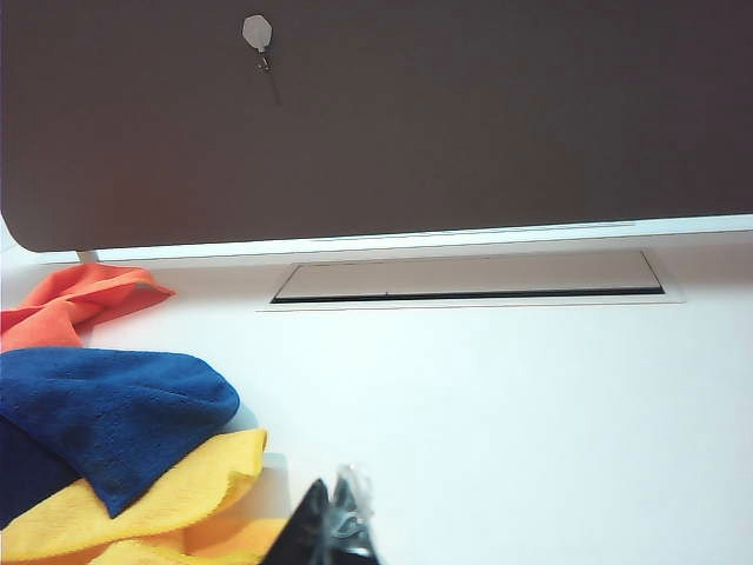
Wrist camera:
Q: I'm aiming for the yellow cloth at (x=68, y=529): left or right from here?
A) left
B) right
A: A
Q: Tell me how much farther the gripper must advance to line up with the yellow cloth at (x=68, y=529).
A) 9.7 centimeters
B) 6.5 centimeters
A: A
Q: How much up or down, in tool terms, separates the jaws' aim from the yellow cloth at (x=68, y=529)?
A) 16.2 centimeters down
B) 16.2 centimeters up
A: A
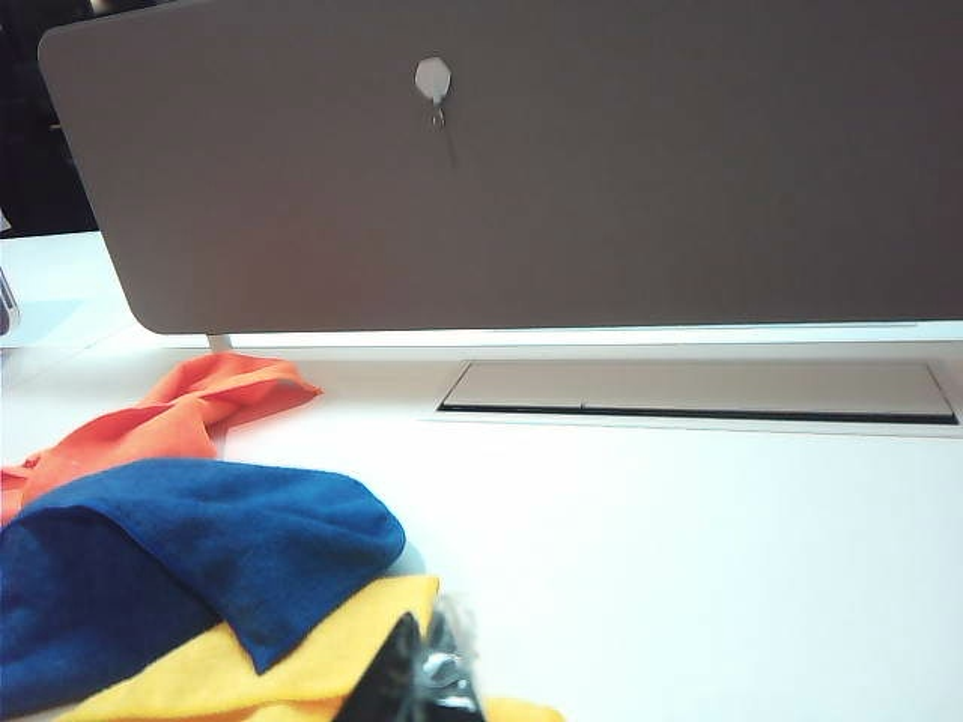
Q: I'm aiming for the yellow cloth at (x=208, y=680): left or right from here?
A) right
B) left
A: B
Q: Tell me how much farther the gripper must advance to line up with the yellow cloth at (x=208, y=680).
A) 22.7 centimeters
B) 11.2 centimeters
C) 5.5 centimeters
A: B
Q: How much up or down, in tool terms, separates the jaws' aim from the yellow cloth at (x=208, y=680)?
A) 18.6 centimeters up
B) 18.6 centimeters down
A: B
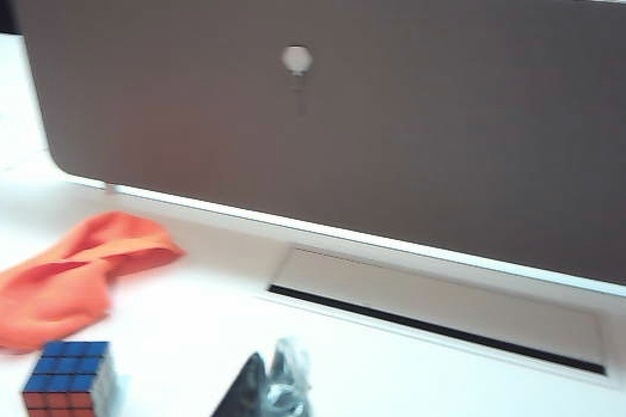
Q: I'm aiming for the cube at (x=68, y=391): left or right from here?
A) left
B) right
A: A
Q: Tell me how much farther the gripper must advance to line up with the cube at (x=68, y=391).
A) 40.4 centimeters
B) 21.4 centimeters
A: B
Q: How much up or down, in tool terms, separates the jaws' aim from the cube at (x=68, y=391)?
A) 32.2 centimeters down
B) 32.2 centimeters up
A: A
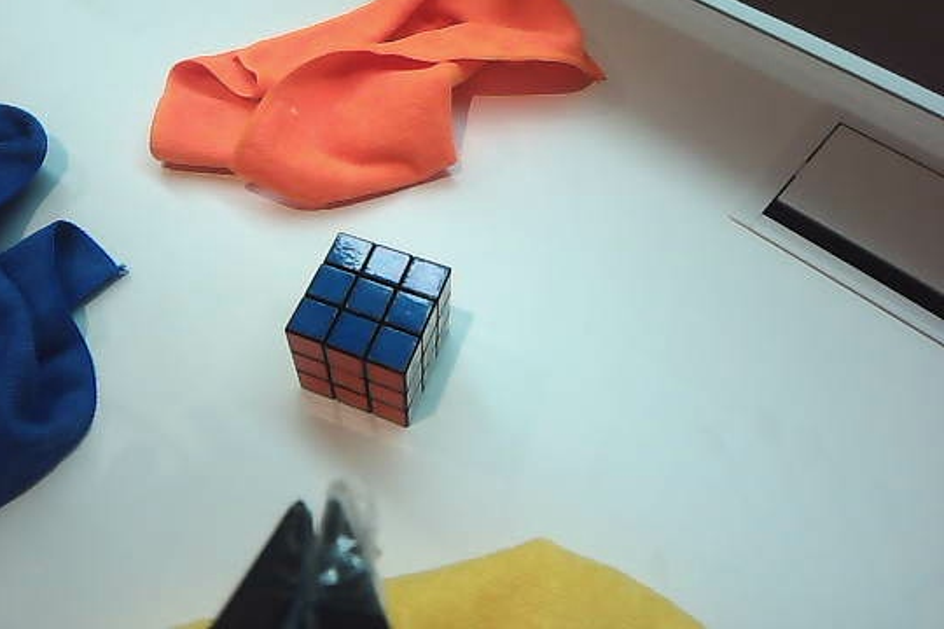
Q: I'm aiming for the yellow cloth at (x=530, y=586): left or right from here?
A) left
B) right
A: B
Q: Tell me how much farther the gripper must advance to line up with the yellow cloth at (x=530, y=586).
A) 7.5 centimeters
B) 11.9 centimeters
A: B
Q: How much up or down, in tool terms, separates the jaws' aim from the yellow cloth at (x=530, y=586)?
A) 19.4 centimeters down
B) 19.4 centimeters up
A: A
